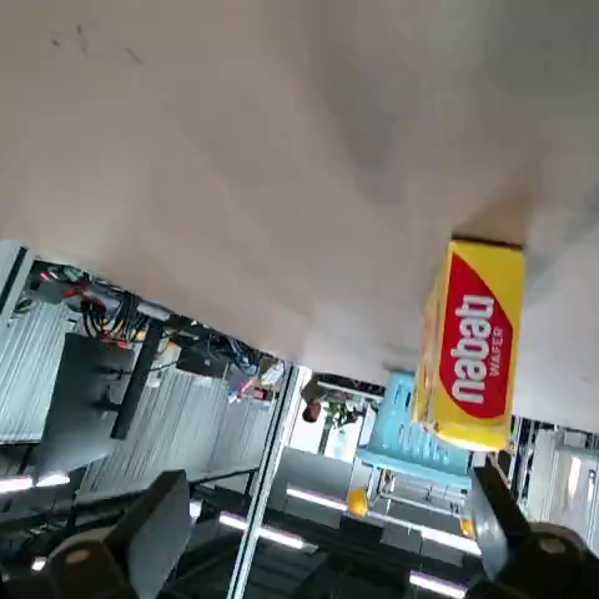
Input: Exercise: find the lateral displacement from the fingertips to the yellow box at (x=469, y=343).
Output: 5.6 cm to the right
Input: gripper pushed 2.5 cm where it points... still short of the yellow box?
Output: Yes
